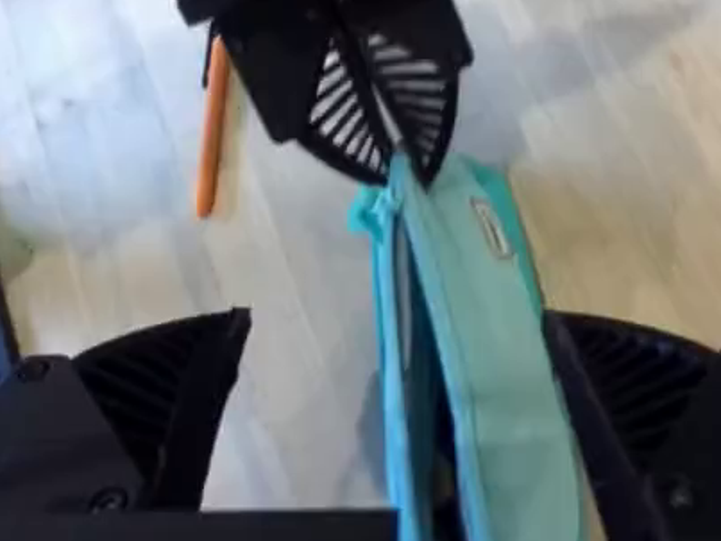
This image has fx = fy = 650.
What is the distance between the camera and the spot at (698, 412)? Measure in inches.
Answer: Around 4.9in.
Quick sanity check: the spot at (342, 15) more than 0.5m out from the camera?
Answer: nope
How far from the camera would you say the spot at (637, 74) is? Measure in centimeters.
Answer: It's roughly 33.6cm from the lens.
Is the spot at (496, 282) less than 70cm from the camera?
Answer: yep
